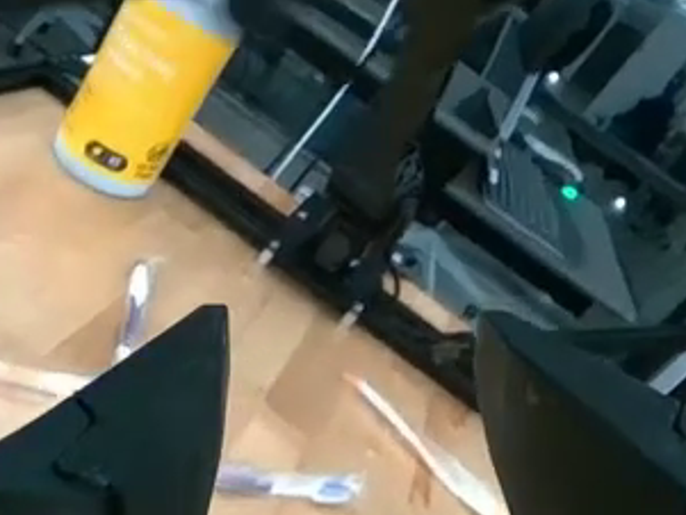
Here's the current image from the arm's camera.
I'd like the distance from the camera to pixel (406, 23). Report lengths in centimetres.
57.9 centimetres.
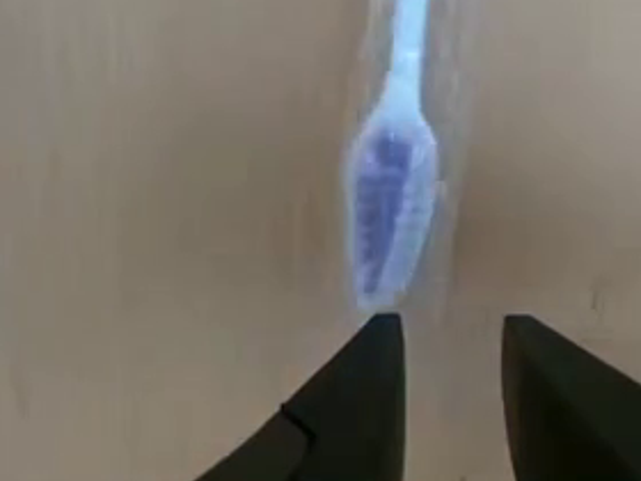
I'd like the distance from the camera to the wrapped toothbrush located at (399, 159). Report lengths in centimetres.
11.8 centimetres.
